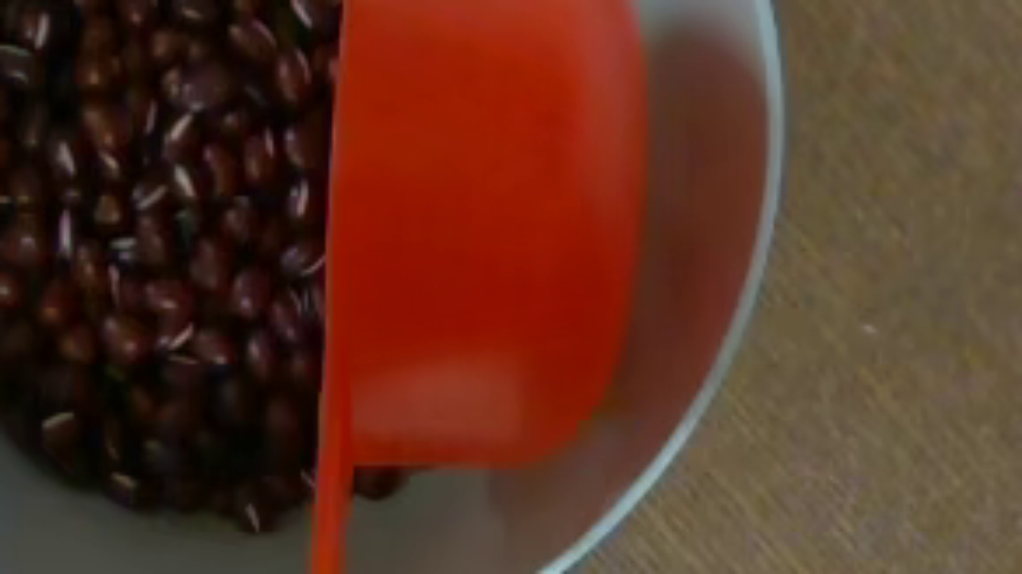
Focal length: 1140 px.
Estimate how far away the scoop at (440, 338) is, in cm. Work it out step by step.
Real span ≈ 2.9 cm
Opposite edges: (326, 330), (616, 351)
Span in pixels = √((616 - 326)² + (351 - 330)²) = 291 px
Depth = focal length × real span / span in pixels = 1140 × 2.9 / 291 = 11.4 cm
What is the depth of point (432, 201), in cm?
10.5
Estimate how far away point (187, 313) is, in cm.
15.4
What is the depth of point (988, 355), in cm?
20.2
